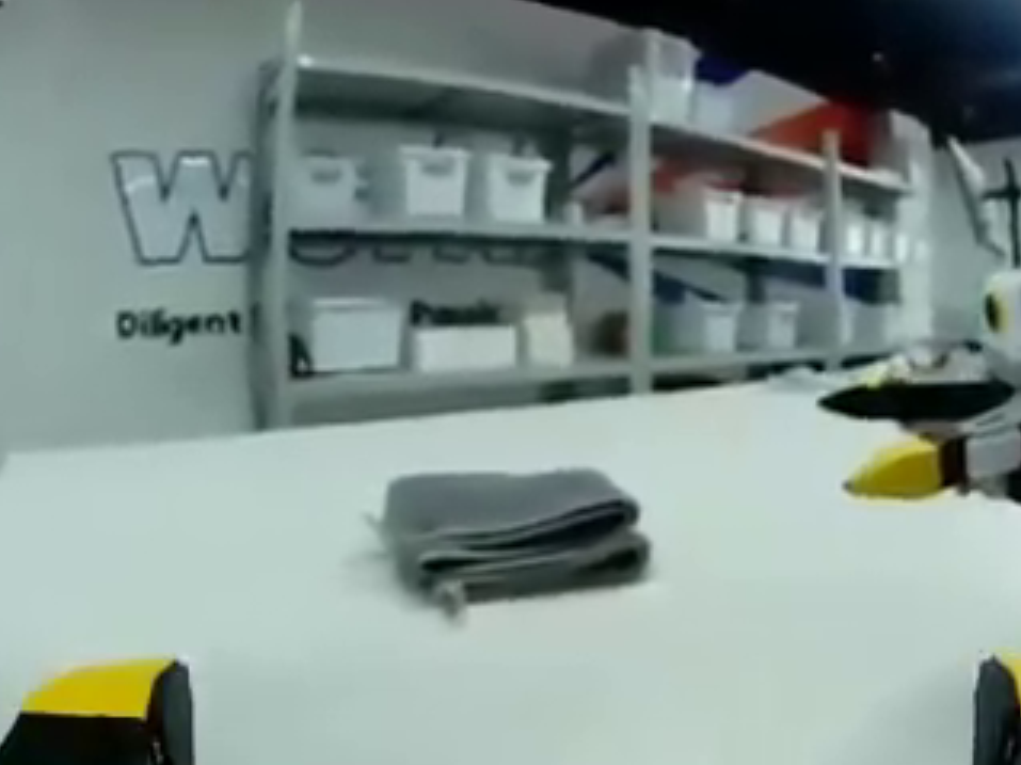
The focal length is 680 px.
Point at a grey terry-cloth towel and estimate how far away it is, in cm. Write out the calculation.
Pixel: (472, 532)
Opposite edges: (385, 540), (638, 534)
Apparent size = √((638 - 385)² + (540 - 534)²) = 253 px
Physical size ≈ 18.2 cm
Depth = focal length · physical size / apparent size = 680 · 18.2 / 253 = 48.9 cm
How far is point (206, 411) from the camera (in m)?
2.447
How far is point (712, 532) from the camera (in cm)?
59.0
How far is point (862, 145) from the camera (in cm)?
483.2
